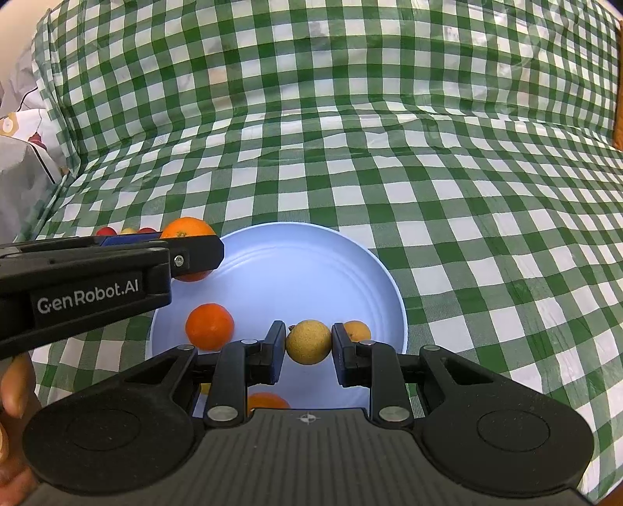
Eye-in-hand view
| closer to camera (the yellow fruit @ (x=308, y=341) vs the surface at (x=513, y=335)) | yellow fruit @ (x=308, y=341) |
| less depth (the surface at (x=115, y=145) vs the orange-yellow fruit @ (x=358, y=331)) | orange-yellow fruit @ (x=358, y=331) |
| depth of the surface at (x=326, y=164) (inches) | 14.2 |
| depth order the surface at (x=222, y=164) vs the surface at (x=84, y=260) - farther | surface at (x=222, y=164) |
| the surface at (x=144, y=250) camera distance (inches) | 3.3 |
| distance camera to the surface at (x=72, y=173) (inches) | 16.8 |
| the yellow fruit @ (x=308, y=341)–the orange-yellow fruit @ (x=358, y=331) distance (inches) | 2.1 |
